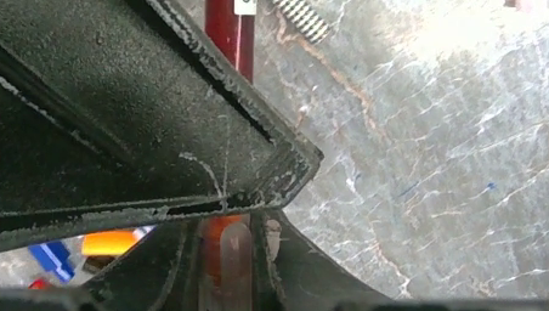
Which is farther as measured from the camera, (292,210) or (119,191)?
(292,210)

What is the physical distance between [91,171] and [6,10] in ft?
0.089

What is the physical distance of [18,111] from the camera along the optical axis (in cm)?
7.0

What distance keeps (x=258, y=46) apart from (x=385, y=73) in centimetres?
5.7

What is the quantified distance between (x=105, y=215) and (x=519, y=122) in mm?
206

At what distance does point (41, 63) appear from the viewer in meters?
0.069

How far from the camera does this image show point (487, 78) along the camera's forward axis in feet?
0.758

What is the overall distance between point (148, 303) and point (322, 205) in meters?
0.196

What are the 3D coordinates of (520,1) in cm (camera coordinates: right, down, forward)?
(9.9, -6.3, 21.7)

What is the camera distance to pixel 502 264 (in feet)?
0.880

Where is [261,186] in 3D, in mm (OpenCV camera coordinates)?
(-3, 6, 99)

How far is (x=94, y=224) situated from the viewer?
0.269 feet

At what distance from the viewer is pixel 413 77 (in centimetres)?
23.3

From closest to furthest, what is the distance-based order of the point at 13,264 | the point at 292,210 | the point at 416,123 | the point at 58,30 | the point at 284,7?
1. the point at 58,30
2. the point at 284,7
3. the point at 416,123
4. the point at 292,210
5. the point at 13,264

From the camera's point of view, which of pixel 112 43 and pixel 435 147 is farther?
pixel 435 147

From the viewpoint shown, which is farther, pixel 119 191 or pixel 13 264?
pixel 13 264

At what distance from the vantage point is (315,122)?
0.244 m

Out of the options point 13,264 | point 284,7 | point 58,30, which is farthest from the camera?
point 13,264

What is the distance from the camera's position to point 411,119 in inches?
9.47

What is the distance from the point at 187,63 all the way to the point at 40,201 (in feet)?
0.101

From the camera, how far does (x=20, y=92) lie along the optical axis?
6.9 cm

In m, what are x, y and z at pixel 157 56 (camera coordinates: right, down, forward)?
(-0.018, -0.015, 0.078)

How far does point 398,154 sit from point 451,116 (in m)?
0.029
